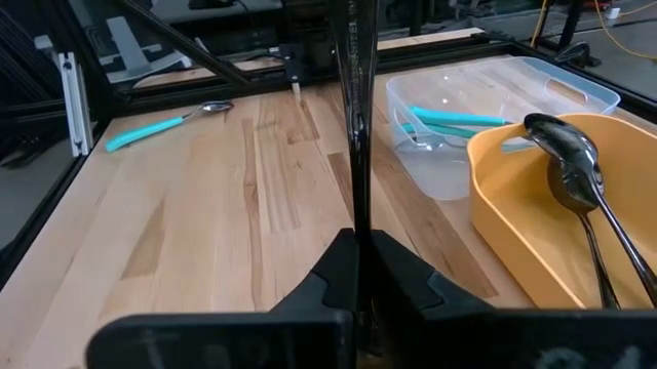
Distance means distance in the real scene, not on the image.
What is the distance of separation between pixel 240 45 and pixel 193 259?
2.468ft

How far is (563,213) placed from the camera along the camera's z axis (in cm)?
30.2

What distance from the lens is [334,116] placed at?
49.3 cm

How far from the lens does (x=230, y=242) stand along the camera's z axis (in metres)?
0.314

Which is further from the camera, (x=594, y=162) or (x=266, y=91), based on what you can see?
(x=266, y=91)

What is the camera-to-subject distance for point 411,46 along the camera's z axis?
669mm

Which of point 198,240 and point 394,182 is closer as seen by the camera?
point 198,240

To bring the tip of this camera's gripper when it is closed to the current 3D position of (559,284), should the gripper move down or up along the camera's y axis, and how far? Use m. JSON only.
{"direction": "down", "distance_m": 0.042}

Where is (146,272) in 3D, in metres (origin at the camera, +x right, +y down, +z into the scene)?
(-0.167, 0.078, 0.294)

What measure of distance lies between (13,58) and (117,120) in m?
2.211

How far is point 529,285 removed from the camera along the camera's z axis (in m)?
0.238

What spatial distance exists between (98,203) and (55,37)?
27.2 centimetres

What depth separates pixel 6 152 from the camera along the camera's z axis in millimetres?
2004

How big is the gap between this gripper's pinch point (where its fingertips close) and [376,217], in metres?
0.219

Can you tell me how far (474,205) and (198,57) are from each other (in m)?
0.463

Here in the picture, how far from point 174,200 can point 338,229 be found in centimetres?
19.0

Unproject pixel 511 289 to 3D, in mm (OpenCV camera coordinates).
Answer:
(136, 81, 255)

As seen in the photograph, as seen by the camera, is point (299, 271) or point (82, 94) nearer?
point (299, 271)

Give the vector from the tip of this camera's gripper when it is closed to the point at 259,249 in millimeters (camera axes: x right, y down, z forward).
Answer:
(-80, 41, 196)

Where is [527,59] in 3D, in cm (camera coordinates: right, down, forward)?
(34.1, -22.1, 58.8)

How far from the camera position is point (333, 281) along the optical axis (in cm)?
7.0

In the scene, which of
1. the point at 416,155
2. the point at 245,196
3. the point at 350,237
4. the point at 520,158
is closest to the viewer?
the point at 350,237

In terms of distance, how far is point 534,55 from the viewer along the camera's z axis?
0.586 m

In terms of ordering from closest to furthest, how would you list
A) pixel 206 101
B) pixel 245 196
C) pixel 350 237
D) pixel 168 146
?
pixel 350 237
pixel 245 196
pixel 168 146
pixel 206 101

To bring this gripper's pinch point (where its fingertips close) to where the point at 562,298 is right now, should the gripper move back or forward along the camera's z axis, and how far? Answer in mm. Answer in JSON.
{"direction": "forward", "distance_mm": 94}

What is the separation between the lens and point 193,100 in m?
0.556

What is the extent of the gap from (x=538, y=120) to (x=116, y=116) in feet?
1.944
